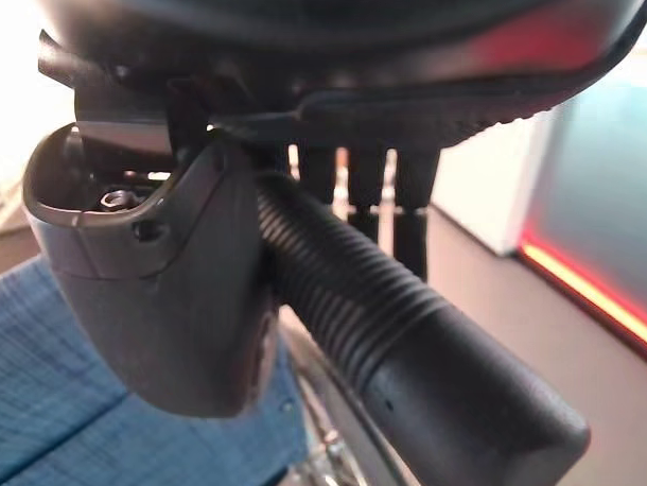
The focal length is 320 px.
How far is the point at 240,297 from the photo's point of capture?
0.071 m

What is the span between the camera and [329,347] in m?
0.068

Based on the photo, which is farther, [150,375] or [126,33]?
[150,375]

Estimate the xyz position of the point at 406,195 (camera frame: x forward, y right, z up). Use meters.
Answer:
(0.119, 0.031, 0.017)

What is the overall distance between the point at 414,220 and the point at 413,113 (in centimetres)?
6.5

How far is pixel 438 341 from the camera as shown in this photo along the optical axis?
0.060m

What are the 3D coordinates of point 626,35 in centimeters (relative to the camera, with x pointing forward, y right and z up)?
(5.5, 5.2, 3.6)

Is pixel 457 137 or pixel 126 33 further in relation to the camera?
pixel 457 137

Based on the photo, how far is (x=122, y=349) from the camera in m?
0.066

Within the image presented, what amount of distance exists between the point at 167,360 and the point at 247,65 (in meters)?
0.059

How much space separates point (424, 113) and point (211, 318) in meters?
0.059

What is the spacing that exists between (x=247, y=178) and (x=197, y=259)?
0.021 m

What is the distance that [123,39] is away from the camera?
49mm

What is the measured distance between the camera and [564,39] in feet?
0.175

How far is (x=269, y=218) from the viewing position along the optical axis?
8.4 cm

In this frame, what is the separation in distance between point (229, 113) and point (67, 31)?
2.6 centimetres

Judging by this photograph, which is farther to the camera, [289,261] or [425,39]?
[289,261]

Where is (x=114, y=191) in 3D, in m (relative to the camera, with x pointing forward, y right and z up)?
(0.061, -0.039, 0.010)

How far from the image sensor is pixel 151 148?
0.186 feet

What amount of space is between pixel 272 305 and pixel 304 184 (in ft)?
0.172

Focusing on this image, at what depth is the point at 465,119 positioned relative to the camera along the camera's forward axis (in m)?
0.064
